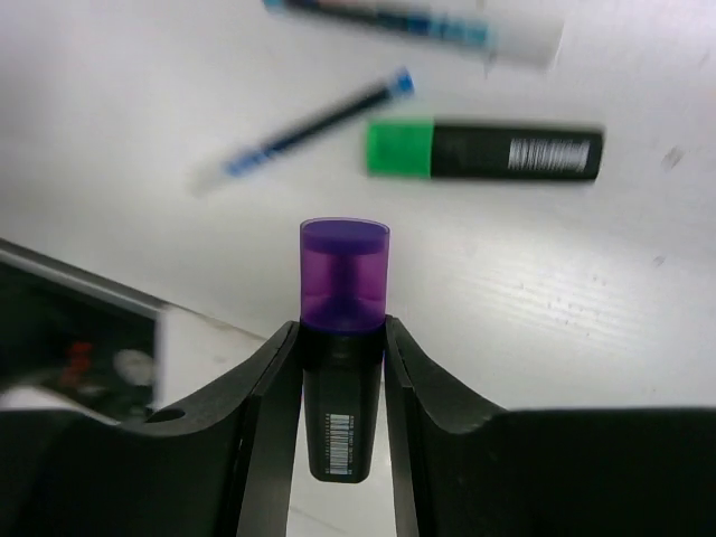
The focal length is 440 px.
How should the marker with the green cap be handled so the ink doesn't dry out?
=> Keep its cap pressed on firmly whenever it isn't being used.
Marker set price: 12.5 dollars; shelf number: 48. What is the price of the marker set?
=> 12.5 dollars
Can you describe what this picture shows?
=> A dark gripper holds a purple and black highlighter over a pale surface where a green and black marker and two blurry blue pens are lying.
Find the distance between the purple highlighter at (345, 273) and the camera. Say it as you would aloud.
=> Twelve centimetres
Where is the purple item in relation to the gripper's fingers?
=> Between the two fingers
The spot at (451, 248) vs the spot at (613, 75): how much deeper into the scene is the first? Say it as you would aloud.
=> Four centimetres
